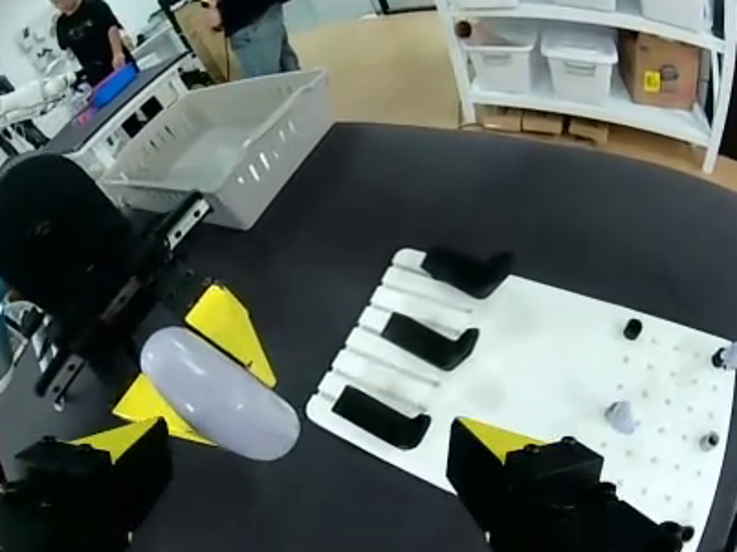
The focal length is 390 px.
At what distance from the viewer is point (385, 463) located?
231 mm

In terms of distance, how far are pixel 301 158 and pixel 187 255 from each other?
184 mm

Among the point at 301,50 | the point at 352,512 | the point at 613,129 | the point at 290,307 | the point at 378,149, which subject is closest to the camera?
the point at 352,512

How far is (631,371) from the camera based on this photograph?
208 millimetres

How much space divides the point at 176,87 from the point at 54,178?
1.70 m

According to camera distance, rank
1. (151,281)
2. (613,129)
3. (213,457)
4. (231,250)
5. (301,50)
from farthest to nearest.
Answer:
(301,50) → (613,129) → (231,250) → (213,457) → (151,281)

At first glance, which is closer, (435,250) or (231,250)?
(435,250)

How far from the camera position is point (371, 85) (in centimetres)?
215.9

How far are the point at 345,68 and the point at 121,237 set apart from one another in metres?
2.67

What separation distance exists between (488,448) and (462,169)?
0.33m

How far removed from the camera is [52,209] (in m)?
0.13

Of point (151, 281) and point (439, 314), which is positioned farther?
point (439, 314)

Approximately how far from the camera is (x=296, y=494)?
232mm

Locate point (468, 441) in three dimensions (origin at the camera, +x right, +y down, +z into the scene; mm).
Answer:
(27, 43, 94)

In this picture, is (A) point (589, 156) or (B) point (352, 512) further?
(A) point (589, 156)

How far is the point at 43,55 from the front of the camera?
2.35 meters

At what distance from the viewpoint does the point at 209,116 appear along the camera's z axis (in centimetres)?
61.9

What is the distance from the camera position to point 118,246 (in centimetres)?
16.8

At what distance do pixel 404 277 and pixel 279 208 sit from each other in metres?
0.19

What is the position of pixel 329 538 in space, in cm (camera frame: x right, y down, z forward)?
(-2.1, 16.9, 20.8)

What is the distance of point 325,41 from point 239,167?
3.24 meters

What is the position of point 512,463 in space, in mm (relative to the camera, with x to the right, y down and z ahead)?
(32, 40, 73)

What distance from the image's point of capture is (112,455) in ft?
0.22
